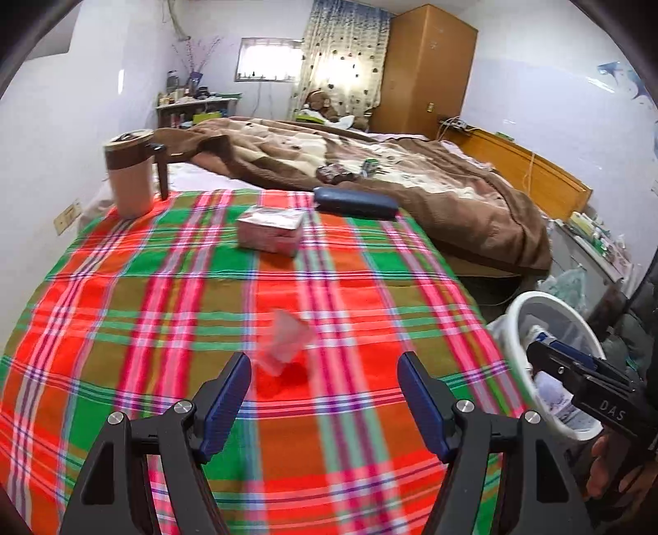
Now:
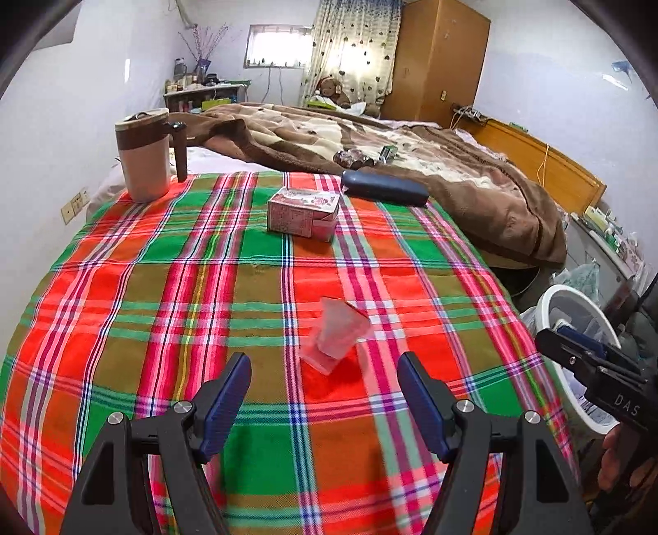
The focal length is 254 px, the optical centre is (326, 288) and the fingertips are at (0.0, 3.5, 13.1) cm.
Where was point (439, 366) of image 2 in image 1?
[388, 372]
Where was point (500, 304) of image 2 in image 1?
[462, 313]
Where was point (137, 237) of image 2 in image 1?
[122, 252]
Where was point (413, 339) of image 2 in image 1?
[363, 346]
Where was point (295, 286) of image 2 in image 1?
[257, 298]
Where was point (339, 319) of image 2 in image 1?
[286, 327]
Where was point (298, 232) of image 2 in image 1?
[264, 248]
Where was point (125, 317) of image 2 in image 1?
[109, 323]
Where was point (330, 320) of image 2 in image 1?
[281, 329]
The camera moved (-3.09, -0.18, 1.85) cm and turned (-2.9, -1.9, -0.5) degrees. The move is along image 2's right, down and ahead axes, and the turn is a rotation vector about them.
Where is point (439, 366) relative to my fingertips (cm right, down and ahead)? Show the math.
Match in image 1: (388, 372)
Lens distortion: too large to triangulate
Estimated depth ~ 17.7 cm
Right of the camera ~ 8.8 cm
Down from the camera ~ 6.1 cm
Offset = (right, down, depth) - fingertips = (8.8, 6.1, 17.7) - (0.0, 3.5, 13.1) = (8.8, 2.6, 4.6) cm
If I closed now, would that point be between the fingertips? no
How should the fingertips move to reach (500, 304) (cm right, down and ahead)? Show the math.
Match in image 1: (462, 313)
Lens distortion: too large to triangulate
Estimated depth ~ 23.5 cm
Right of the camera ~ 19.5 cm
Down from the camera ~ 1.8 cm
Offset = (right, down, depth) - fingertips = (19.5, 1.8, 23.5) - (0.0, 3.5, 13.1) = (19.5, -1.7, 10.4) cm
If I closed now, would that point be between the fingertips? no
